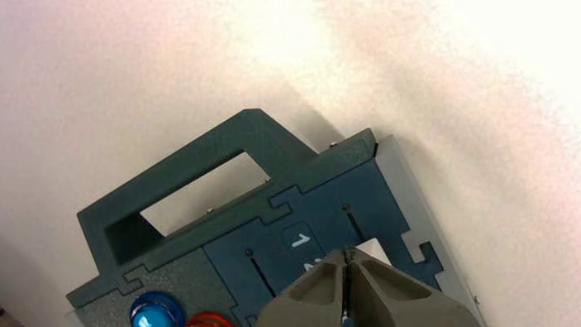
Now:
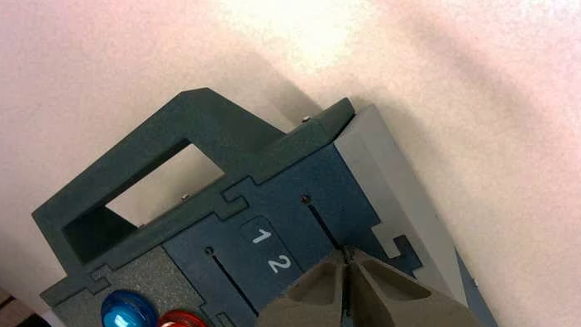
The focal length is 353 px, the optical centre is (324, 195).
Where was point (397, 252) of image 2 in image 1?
[422, 257]
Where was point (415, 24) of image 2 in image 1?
[429, 71]
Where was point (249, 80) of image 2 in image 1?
[279, 109]
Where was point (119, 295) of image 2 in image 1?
[150, 296]
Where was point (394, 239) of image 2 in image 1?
[420, 245]
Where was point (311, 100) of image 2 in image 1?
[335, 129]
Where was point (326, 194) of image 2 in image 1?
[364, 204]
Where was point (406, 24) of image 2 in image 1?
[421, 70]
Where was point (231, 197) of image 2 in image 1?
[277, 203]
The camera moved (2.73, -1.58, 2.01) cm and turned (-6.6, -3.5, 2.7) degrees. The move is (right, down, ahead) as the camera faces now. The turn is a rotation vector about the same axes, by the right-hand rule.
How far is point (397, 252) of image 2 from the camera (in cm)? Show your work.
Match in image 1: (422, 257)
Lens distortion: small
With the camera's turn undone = (422, 257) rotated by (6.6, 3.5, -2.7) degrees = (446, 211)
Disparity in x = 446 - 397 = 49 px
Pixels from centre = 446 - 324 = 122 px
Depth = (focal length × move right - pixels from centre × move ahead) / disparity = (353 × 2.73 - 122 × 2.01) / 49 = (963.69 - 245.22) / 49 = 718.47 / 49 = 14.7 cm
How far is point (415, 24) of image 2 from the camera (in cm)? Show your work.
Match in image 1: (429, 71)
Lens distortion: small
With the camera's turn undone = (429, 71) rotated by (6.6, 3.5, -2.7) degrees = (452, 14)
Disparity in x = 452 - 415 = 37 px
Pixels from centre = 452 - 324 = 128 px
Depth = (focal length × move right - pixels from centre × move ahead) / disparity = (353 × 2.73 - 128 × 2.01) / 37 = (963.69 - 257.28) / 37 = 706.41 / 37 = 19.1 cm
